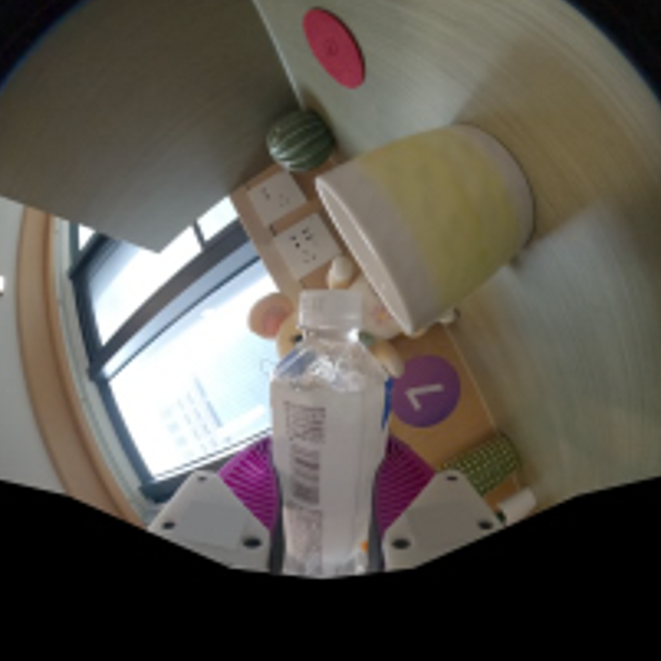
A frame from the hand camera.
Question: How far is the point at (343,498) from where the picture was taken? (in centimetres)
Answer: 10.5

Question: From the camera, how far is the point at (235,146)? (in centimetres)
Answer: 38.4

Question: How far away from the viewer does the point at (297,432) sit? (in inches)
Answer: 4.0

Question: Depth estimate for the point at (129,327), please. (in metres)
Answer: 1.167

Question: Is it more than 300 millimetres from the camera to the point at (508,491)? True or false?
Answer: true

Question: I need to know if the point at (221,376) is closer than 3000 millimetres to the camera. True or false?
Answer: true

